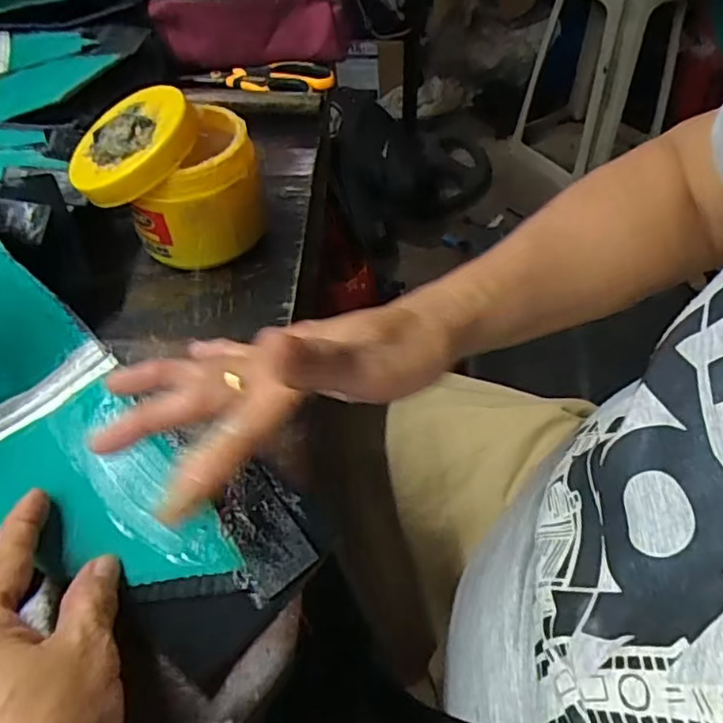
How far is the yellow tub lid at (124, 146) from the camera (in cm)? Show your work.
Endpoints: (83, 196), (185, 95)
Real size ~ 9.5 cm
Size in pixels = sqrt((185 - 83)**2 + (196 - 95)**2) = 144 px
Focal length ~ 590 px
Depth = focal length * real size / size in pixels = 590 * 9.5 / 144 = 38.9 cm
